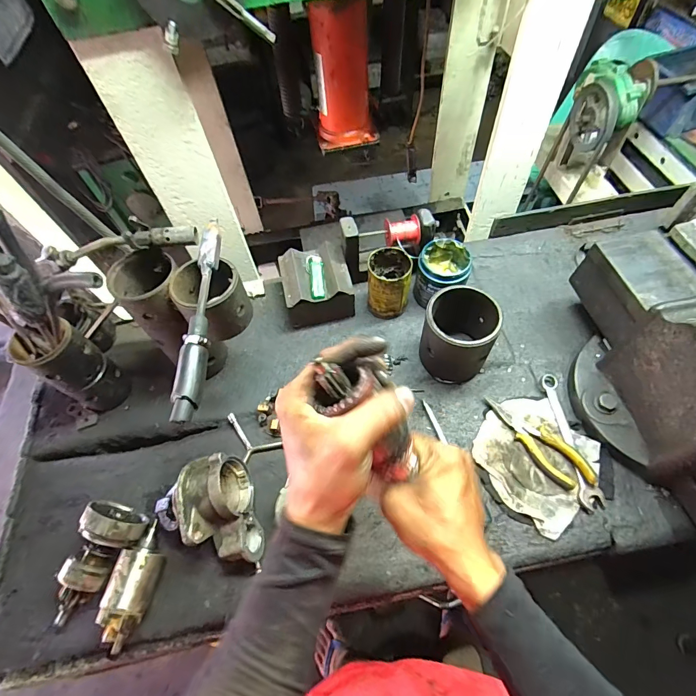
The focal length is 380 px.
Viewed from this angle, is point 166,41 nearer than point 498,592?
No

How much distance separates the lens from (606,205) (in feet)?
2.613

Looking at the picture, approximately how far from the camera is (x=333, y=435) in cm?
25.5

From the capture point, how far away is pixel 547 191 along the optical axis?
110.8 cm

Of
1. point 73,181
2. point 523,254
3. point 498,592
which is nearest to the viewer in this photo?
point 498,592

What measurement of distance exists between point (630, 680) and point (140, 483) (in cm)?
144.2

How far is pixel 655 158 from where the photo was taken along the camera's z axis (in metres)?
1.100

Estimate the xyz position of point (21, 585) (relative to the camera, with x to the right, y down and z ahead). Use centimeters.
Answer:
(-46.0, 33.5, 53.7)

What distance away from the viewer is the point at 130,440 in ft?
2.140

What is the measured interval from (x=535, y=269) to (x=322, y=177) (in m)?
2.158

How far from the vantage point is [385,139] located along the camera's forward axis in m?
2.435

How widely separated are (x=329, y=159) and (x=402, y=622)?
2527 millimetres

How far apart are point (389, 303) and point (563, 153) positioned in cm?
71.8

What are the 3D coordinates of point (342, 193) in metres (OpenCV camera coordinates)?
(-0.022, -0.647, 1.599)

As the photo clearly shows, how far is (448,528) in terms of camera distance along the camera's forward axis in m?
0.290

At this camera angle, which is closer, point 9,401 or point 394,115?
point 9,401

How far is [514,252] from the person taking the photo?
795mm

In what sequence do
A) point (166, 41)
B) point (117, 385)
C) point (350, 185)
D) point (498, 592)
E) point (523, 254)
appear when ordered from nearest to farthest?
point (498, 592) < point (166, 41) < point (117, 385) < point (523, 254) < point (350, 185)

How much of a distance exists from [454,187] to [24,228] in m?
1.077

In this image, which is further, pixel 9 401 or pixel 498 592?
pixel 9 401

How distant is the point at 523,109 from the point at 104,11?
2.215 ft

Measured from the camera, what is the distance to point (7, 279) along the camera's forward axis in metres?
0.416

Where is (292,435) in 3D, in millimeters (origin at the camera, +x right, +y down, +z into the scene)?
(-40, 63, 275)
